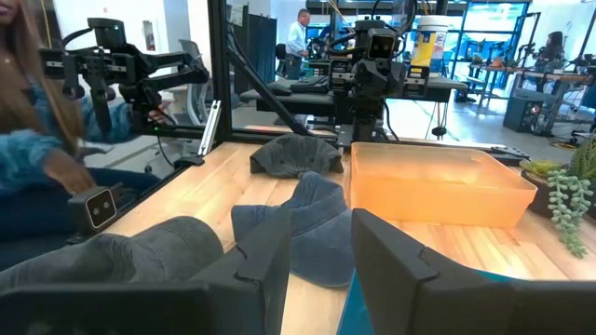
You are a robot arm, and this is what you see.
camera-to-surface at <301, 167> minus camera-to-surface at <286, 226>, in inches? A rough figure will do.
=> by 21 in
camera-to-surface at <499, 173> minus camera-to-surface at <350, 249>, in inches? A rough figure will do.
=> by 6 in
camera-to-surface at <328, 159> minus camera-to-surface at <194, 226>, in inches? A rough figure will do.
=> by 11 in
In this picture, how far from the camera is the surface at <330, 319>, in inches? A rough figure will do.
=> About 11 in from the camera.
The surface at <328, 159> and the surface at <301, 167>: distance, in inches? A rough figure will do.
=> Estimated: 2 in.
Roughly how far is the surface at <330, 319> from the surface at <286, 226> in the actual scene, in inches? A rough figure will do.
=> Straight line: 9 in.
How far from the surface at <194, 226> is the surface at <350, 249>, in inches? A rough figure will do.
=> ~7 in
